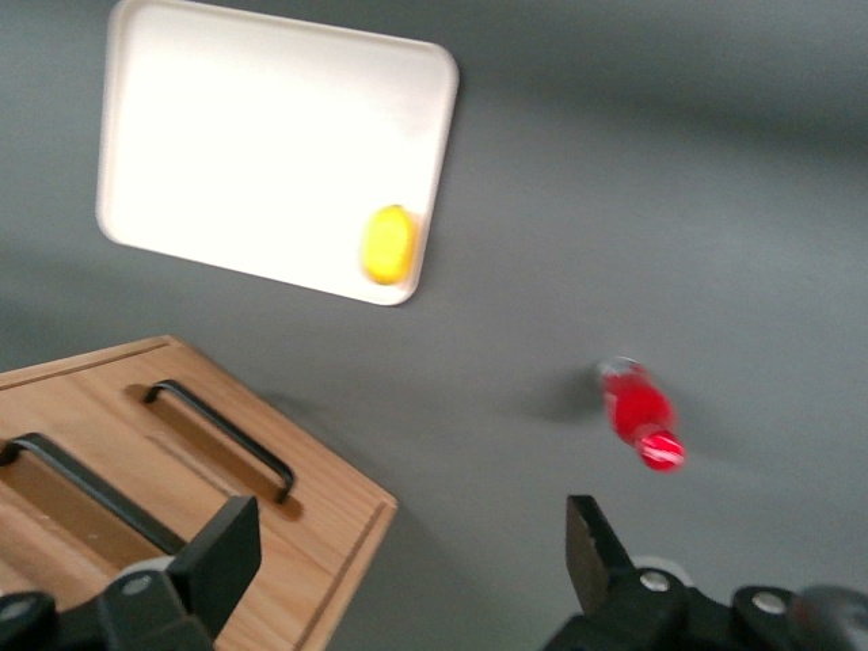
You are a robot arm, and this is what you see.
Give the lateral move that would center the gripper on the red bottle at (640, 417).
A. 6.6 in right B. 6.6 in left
A. 6.6 in right
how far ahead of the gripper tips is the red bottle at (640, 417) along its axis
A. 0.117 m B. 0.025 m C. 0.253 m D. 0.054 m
C. 0.253 m
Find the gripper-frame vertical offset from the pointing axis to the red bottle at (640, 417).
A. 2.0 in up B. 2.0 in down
B. 2.0 in down
